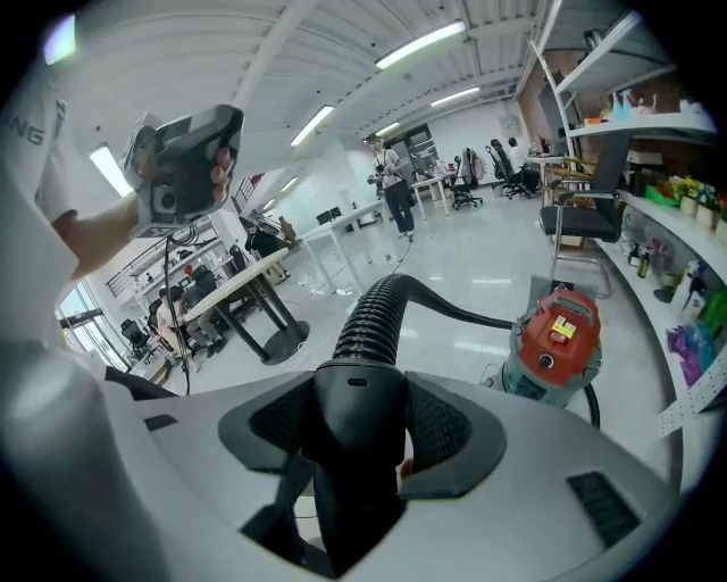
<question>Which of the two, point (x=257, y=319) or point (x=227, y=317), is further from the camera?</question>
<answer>Point (x=257, y=319)</answer>
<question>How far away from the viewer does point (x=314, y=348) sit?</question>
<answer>Approximately 135 centimeters</answer>
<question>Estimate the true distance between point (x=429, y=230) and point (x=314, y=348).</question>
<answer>Approximately 263 centimeters</answer>
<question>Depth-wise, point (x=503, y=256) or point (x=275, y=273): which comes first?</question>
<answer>Point (x=503, y=256)</answer>
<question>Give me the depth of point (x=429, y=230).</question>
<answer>Approximately 279 centimeters</answer>
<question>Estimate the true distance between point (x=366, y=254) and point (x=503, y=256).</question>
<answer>Approximately 175 centimeters</answer>
